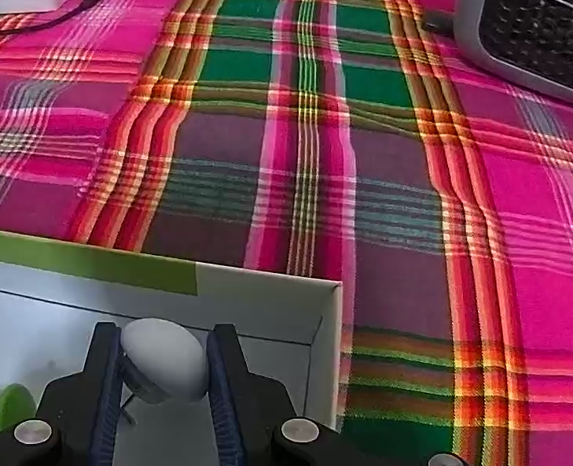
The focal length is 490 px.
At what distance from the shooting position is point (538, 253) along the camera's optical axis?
185mm

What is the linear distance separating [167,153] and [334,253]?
8.0 centimetres

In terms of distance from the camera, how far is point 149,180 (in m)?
0.185

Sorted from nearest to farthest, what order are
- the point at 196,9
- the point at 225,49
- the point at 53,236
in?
the point at 53,236 < the point at 225,49 < the point at 196,9

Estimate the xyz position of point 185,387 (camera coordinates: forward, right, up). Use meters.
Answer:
(0.106, -0.022, -0.036)

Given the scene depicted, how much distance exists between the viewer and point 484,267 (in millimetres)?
176

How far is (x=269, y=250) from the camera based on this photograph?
171 mm

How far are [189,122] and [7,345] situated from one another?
4.89 inches

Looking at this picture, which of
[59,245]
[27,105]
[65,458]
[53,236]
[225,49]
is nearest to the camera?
[65,458]

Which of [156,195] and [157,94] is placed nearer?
[156,195]

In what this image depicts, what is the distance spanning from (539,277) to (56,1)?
12.87 inches

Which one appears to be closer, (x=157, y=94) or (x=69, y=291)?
(x=69, y=291)

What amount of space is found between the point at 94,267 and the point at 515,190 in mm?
181

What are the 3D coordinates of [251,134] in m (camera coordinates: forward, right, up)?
(0.209, -0.014, 0.043)

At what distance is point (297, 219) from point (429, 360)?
70 millimetres

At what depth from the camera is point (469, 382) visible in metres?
0.146

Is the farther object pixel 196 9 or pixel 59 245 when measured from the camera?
pixel 196 9

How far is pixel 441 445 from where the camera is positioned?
133 millimetres

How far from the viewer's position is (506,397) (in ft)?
0.472

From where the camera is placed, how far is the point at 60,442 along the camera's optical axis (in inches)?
2.76

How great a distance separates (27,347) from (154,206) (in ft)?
0.234

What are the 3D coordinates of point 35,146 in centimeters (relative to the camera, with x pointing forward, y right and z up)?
(19.2, -11.0, 3.9)

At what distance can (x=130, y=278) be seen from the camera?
0.420ft
